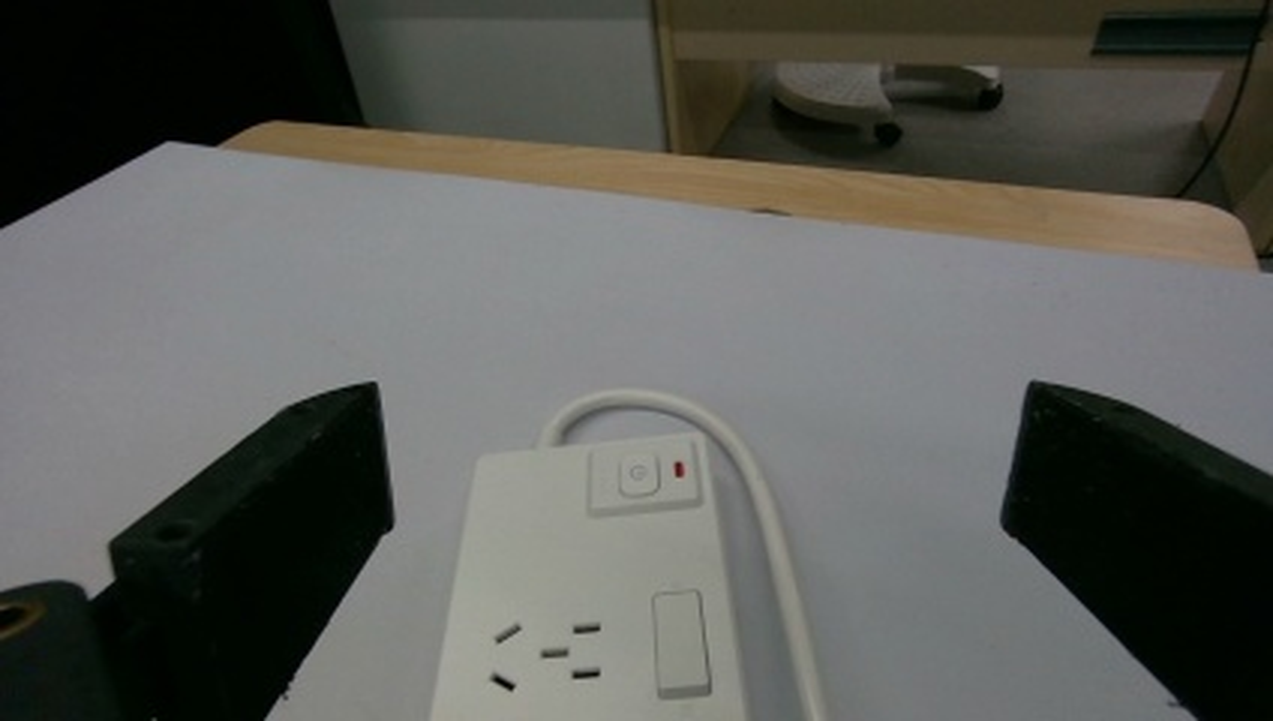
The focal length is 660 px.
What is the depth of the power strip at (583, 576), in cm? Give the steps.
Physical size ≈ 8.3 cm
Edge pixels: (457, 576), (725, 576)
Apparent size = 725 − 457 = 268 px
Distance = focal length × physical size / apparent size = 660 × 8.3 / 268 = 20.4 cm
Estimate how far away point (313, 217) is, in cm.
44.8
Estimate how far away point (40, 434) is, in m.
0.318
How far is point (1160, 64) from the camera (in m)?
1.108
